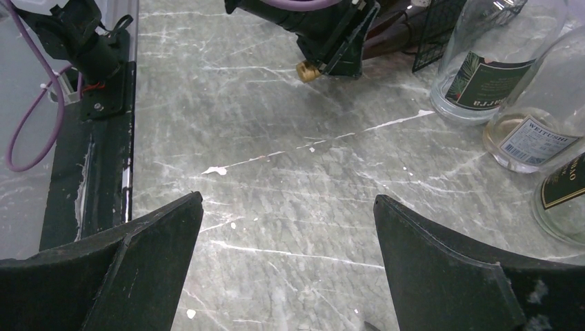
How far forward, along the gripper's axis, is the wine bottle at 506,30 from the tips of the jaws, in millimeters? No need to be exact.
207 mm
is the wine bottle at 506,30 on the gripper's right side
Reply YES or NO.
YES
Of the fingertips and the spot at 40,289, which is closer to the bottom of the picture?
the spot at 40,289
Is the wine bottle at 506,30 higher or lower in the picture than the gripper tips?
higher
